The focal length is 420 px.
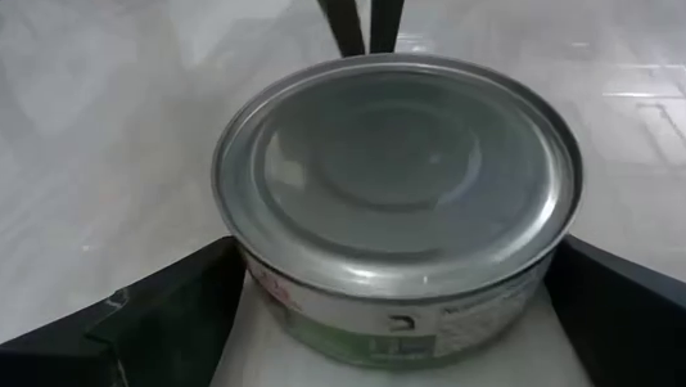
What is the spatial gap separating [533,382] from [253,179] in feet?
0.254

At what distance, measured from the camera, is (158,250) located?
0.424 feet

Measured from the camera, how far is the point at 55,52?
237 millimetres

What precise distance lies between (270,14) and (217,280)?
0.208 meters

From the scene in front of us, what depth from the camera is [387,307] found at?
0.077 metres

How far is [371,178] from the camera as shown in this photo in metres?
0.095

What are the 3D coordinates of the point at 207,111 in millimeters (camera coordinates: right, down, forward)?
(-58, -35, 182)

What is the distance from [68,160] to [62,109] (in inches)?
1.64

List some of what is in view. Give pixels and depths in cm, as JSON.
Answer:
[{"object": "silver-lidded can", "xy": [397, 189], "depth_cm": 9.2}]

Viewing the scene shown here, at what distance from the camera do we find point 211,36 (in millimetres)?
236

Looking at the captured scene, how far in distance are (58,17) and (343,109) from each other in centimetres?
26.6

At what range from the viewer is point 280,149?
0.100 meters

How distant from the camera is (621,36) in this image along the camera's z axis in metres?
0.203

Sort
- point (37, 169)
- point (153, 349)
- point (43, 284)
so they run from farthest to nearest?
point (37, 169) > point (43, 284) > point (153, 349)

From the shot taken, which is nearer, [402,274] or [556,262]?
[402,274]

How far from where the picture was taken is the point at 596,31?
20.8 centimetres

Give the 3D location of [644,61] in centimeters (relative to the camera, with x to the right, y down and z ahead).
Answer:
(13.9, -6.1, 18.4)

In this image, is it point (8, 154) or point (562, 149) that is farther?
point (8, 154)
